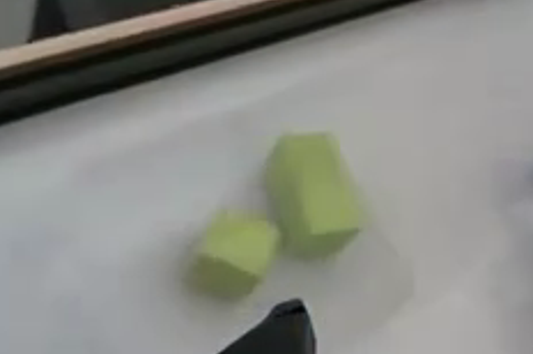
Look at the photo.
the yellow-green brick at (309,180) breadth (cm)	4.5
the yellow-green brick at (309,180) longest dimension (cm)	6.6
